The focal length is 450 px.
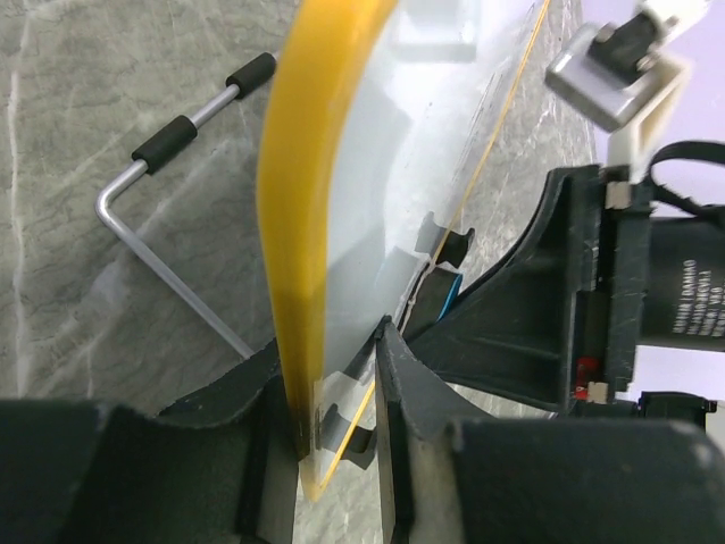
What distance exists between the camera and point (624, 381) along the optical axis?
0.576 ft

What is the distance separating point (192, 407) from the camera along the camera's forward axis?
75 mm

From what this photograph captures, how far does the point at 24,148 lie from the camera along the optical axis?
143mm

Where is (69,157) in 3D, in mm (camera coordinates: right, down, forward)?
(-101, -40, 152)

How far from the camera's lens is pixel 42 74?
14.7cm

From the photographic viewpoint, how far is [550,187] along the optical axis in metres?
0.174

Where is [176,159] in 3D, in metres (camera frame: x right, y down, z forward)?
(-0.076, -0.046, 0.181)

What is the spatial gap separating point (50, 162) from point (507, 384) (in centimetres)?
20.1

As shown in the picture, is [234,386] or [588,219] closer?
[234,386]

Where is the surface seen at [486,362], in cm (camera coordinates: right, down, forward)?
(5.8, 4.3, 20.8)

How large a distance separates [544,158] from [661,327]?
0.371 meters

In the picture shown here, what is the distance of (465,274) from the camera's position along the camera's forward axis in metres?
0.357

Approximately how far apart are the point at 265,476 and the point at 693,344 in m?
0.184

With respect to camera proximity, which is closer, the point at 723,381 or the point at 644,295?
the point at 644,295

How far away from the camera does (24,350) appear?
141 mm

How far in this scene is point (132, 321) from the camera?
16.6 centimetres

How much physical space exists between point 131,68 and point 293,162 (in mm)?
144

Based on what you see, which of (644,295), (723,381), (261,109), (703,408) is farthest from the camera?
(723,381)

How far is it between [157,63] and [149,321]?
103 millimetres

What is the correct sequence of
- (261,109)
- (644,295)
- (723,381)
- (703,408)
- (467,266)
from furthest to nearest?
(723,381) > (703,408) > (467,266) > (261,109) > (644,295)

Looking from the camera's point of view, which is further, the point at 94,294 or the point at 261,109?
the point at 261,109

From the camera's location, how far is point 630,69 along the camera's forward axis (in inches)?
6.39

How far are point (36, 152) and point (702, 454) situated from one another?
0.182m
